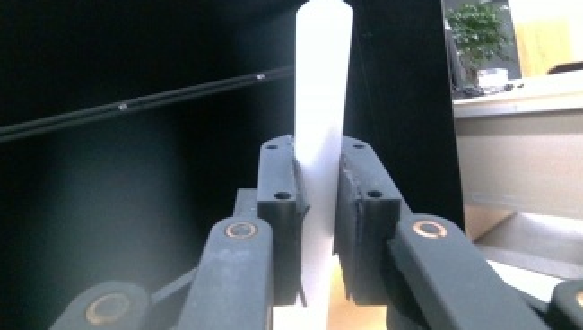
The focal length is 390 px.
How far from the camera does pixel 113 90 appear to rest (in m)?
1.378

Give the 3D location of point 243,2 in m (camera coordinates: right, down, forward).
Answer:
(-0.214, -0.715, 1.673)

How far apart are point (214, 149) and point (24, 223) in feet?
2.356

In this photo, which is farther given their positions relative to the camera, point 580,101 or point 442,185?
point 442,185

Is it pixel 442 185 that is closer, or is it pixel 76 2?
pixel 76 2

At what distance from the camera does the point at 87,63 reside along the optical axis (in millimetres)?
1313

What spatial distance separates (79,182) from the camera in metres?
1.330

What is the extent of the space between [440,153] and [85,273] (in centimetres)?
155.6

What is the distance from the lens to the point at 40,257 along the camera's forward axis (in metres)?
1.272

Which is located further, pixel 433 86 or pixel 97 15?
pixel 433 86

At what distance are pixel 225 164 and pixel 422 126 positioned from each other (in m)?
0.930

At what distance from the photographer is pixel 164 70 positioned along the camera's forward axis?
4.877ft

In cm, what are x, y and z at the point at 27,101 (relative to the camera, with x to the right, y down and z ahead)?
(-85.2, -20.6, 121.6)

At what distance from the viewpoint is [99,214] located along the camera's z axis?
1.376 metres

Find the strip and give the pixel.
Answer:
[321,92]

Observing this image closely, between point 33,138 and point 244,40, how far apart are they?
0.914m

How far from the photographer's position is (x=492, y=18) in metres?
5.271

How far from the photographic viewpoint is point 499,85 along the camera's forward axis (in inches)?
84.78
